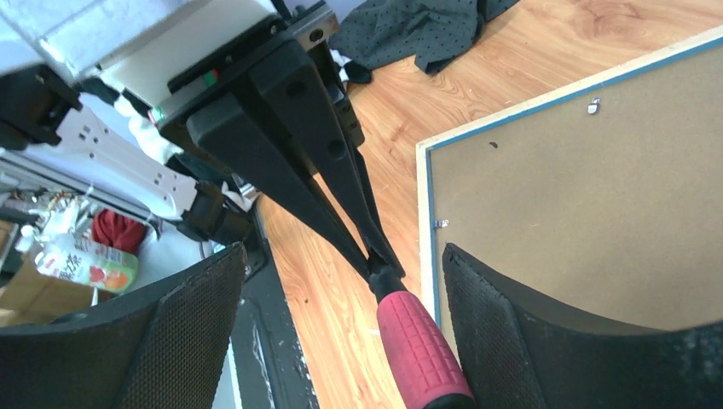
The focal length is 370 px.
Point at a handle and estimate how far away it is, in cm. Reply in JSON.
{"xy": [432, 387], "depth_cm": 10.7}
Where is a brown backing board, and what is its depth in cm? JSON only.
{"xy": [583, 204], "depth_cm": 34.7}
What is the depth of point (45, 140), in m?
0.375
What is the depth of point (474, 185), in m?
0.429
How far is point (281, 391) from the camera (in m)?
0.466
